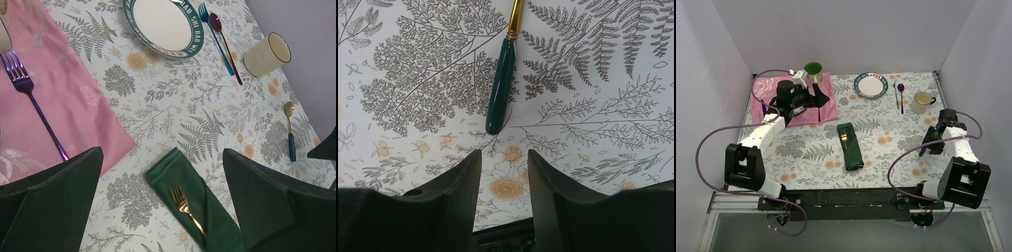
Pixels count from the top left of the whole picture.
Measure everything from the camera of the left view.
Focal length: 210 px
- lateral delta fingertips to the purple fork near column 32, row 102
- Maybe 18.9 centimeters left.
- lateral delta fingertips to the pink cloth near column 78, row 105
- Maybe 13.2 centimeters left.
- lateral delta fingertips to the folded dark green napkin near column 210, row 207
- Maybe 8.3 centimeters right.
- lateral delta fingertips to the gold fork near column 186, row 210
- Maybe 4.0 centimeters right.
